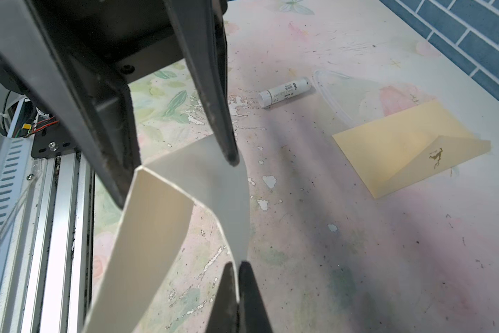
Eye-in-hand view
Q: how wide is the envelope, more than 20 cm? Answer yes or no.
A: no
Q: Depth to the envelope, please.
A: 38.9 cm
